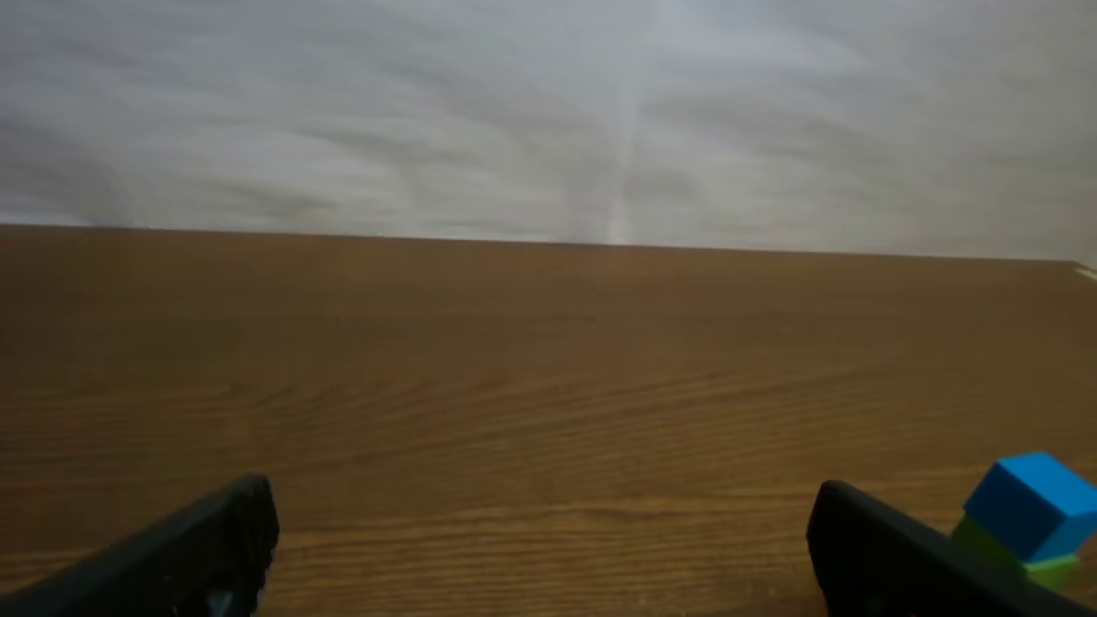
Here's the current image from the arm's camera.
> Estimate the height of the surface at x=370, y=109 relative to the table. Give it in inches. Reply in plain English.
Its height is 5.3 inches.
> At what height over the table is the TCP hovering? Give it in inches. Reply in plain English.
I'd estimate 7.0 inches.
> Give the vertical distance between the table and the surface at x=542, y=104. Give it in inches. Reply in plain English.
It's 6.1 inches up.
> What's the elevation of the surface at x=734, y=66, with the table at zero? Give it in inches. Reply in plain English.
It's 8.4 inches up.
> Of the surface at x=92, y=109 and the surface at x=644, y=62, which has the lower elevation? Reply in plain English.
The surface at x=92, y=109 is lower.
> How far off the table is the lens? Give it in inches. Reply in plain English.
It's 10.1 inches up.
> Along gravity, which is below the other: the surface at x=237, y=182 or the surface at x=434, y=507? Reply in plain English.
The surface at x=434, y=507 is lower.
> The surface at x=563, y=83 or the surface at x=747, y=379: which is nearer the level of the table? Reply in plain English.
It's the surface at x=747, y=379.
